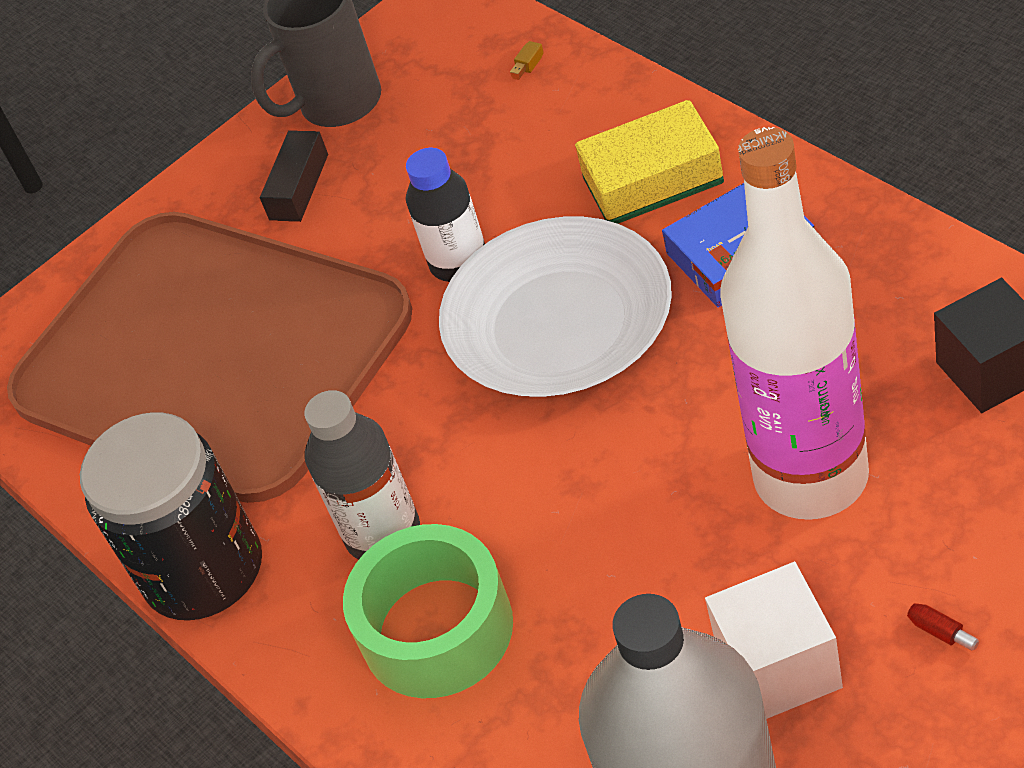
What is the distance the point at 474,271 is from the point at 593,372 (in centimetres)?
13.4

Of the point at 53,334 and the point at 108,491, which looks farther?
the point at 53,334

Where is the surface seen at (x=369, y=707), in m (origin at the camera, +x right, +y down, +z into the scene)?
(-0.091, 0.206, 1.220)

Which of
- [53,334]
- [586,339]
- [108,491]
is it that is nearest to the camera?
[108,491]

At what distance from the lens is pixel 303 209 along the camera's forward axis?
1512 mm

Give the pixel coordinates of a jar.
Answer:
[170,516]

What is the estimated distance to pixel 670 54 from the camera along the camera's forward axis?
2723mm

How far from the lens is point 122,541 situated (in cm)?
121.6

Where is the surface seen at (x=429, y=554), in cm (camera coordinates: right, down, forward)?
(-5.4, 11.1, 124.6)

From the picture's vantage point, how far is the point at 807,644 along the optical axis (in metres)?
1.118

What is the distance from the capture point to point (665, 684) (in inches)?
33.97

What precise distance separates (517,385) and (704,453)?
0.142m

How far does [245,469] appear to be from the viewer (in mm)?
1359

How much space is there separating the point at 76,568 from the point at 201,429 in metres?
1.033

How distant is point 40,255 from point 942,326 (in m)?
1.755

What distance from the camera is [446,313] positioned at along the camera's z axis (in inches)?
54.61

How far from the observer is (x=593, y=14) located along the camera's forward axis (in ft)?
9.220

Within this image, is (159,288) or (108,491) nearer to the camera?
(108,491)
